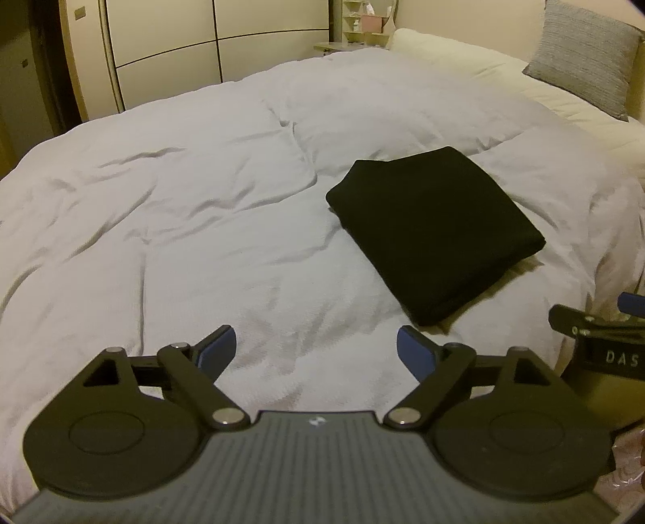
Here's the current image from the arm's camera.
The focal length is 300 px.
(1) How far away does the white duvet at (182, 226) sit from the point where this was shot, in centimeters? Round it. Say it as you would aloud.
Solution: Forty-five centimetres
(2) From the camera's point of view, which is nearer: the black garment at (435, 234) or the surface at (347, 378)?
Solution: The surface at (347, 378)
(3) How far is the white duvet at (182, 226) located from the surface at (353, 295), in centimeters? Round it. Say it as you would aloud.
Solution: Thirty centimetres
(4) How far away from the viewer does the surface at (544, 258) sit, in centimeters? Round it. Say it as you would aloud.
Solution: Thirty-four centimetres
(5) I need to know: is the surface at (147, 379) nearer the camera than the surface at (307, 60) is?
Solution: Yes
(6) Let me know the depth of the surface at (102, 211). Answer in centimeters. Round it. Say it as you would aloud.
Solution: Forty-seven centimetres
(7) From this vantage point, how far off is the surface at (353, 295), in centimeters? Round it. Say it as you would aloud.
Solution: Thirty-one centimetres
